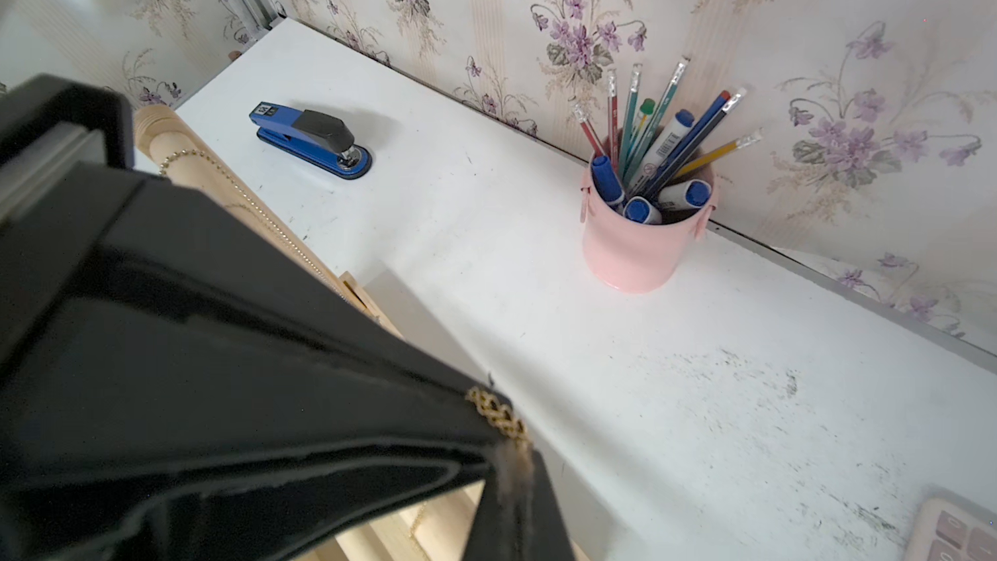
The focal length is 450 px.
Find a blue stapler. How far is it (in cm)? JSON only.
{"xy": [305, 133], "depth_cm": 47.6}
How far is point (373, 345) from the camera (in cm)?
8.0
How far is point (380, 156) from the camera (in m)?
0.519
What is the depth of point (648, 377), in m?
0.380
